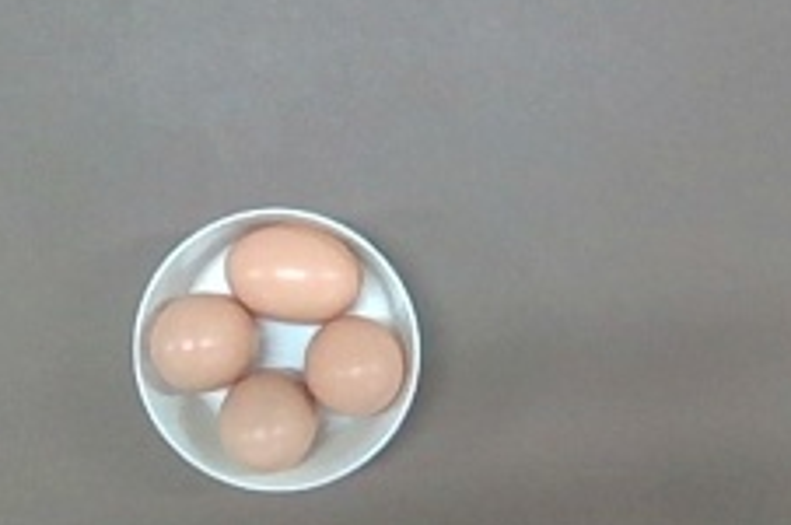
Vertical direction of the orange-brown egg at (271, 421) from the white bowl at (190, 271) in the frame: down
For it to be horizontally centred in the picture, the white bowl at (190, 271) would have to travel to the right.
